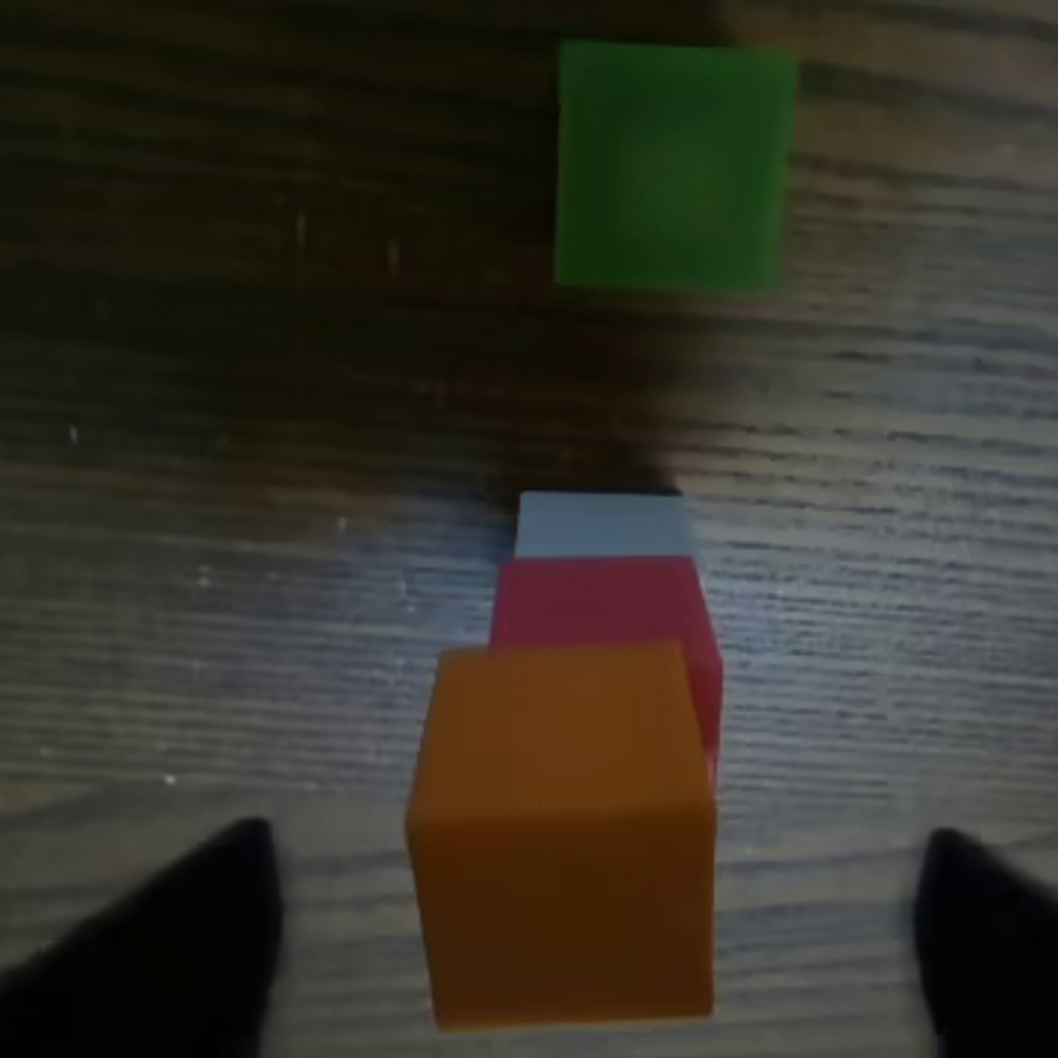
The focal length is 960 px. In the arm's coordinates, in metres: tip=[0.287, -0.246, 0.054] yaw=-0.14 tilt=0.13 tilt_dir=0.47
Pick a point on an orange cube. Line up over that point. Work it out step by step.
Orange cube: pixel (562, 809)
Spot straight below the gripper: (586, 883)
Error right in the picture ~ -0.003 m
Error up in the picture ~ 0.020 m
Picture right, in the arm's axes = (cos(yaw), sin(yaw)) = (cos(-0.14), sin(-0.14)) = (0.990, -0.140)
Picture up, in the arm's axes = (-sin(yaw), cos(yaw)) = (0.140, 0.990)
Move = error right * picture right + error up * picture up = -0.003 * (0.990, -0.140) + 0.020 * (0.140, 0.990) = (0.000, 0.020) m
Target = tip + move = (0.287, -0.246) + (0.000, 0.020) = (0.287, -0.226) m
Length of the move = sqrt(0.000**2 + 0.020**2) = 0.02000 m
Lined up to begin with (within 0.02 m)? 0.02000 >= 0.02, so no
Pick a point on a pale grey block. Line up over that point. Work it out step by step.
Pale grey block: pixel (577, 524)
Spot straight below the gripper: (586, 883)
Error right in the picture ~ 0.002 m
Error up in the picture ~ 0.017 m
Picture right, in the arm's axes = (cos(yaw), sin(yaw)) = (cos(-0.14), sin(-0.14)) = (0.990, -0.140)
Picture up, in the arm's axes = (-sin(yaw), cos(yaw)) = (0.140, 0.990)
Move = error right * picture right + error up * picture up = 0.002 * (0.990, -0.140) + 0.017 * (0.140, 0.990) = (0.004, 0.017) m
Target = tip + move = (0.287, -0.246) + (0.004, 0.017) = (0.291, -0.229) m
Length of the move = sqrt(0.004**2 + 0.017**2) = 0.017 m
Lined up to begin with (within 0.02 m)? 0.017 < 0.02, so yes
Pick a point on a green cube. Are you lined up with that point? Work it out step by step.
Green cube: pixel (674, 113)
Spot straight below the gripper: (586, 883)
Error right in the picture ~ 0.012 m
Error up in the picture ~ 0.072 m
Picture right, in the arm's axes = (cos(yaw), sin(yaw)) = (cos(-0.14), sin(-0.14)) = (0.990, -0.140)
Picture up, in the arm's axes = (-sin(yaw), cos(yaw)) = (0.140, 0.990)
Move = error right * picture right + error up * picture up = 0.012 * (0.990, -0.140) + 0.072 * (0.140, 0.990) = (0.022, 0.070) m
Target = tip + move = (0.287, -0.246) + (0.022, 0.070) = (0.309, -0.176) m
Length of the move = sqrt(0.022**2 + 0.070**2) = 0.073 m
Lined up (within 0.02 m)? 0.073 >= 0.02, so no
